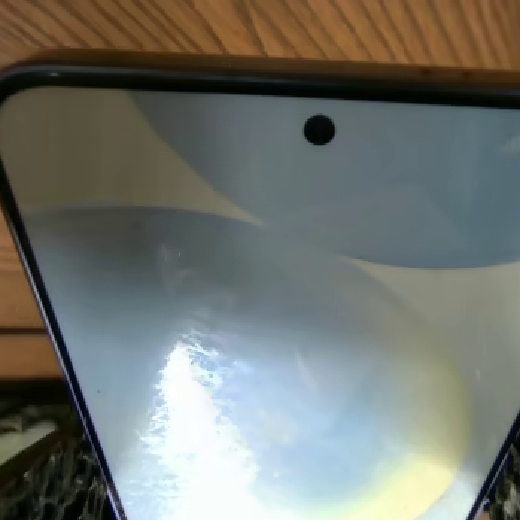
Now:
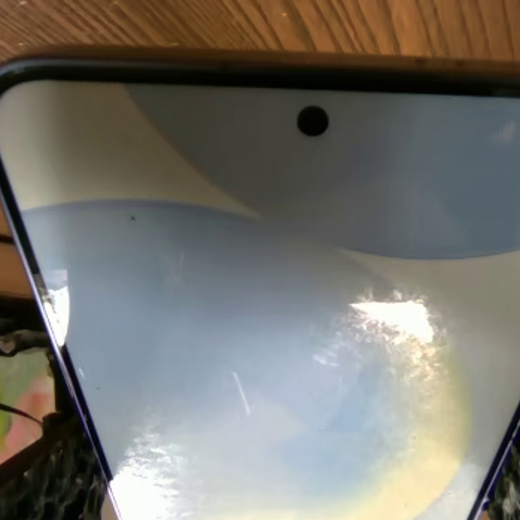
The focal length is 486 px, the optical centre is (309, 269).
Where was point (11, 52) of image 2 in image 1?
hidden
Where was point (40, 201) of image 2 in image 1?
moved
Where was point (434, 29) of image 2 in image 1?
hidden
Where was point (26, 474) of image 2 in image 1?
on the gripper
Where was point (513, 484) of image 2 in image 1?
on the gripper
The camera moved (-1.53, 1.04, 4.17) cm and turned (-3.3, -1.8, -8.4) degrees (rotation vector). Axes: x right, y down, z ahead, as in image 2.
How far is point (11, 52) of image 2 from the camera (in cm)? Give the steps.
Same point in image 1: hidden, so can't triangulate
Depth ≈ 16.5 cm
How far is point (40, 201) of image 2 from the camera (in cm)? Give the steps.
Same point in image 1: it moved, so can't triangulate
Depth ≈ 5.9 cm
